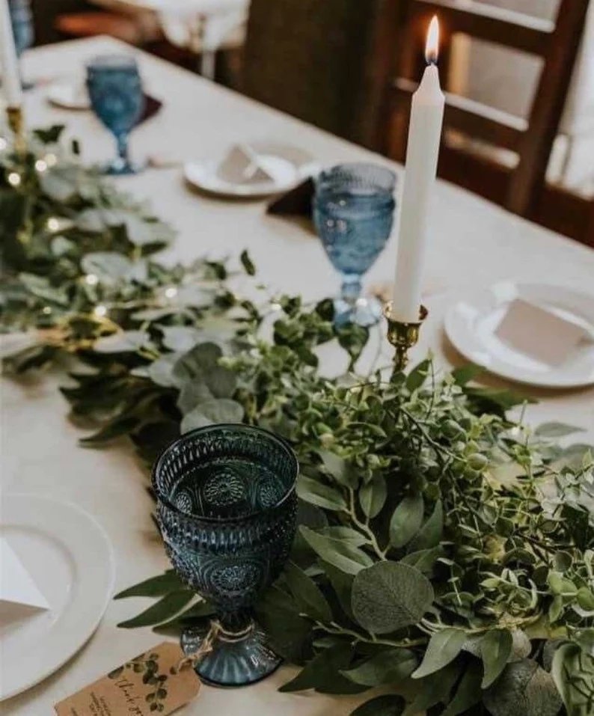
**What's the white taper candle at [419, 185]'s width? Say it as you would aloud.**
two centimetres

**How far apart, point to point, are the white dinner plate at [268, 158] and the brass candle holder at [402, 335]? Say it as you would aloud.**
eighty-three centimetres

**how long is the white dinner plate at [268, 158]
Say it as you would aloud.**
seventeen centimetres

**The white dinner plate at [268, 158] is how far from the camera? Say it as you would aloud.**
one hundred eighty-three centimetres

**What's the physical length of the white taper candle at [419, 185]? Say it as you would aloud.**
twenty-two centimetres

